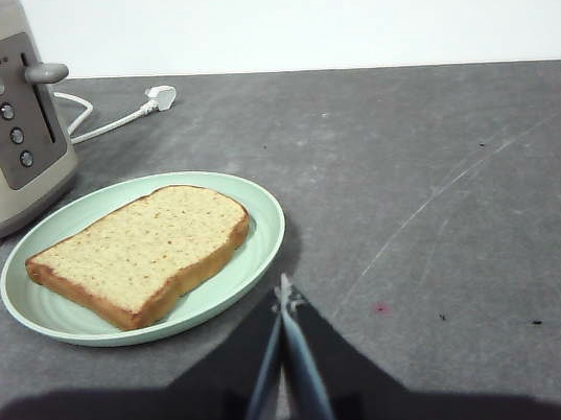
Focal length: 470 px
### How far do you reckon the point at (543, 349) is from the point at (113, 205)? I need it in centimetres.
33.8 cm

### depth from camera for the point at (113, 205)
I need it in centimetres.
41.2 cm or so.

### From the camera, how far is the point at (486, 154)? I need it in centimetres.
It's 46.2 cm away.

### Now find how far the point at (486, 154) is from the point at (214, 380). I need it in centimetres.
It's about 44.4 cm.

### How far away from the viewer does the point at (543, 349) sit? I need it in centimetres.
26.2 cm or so.

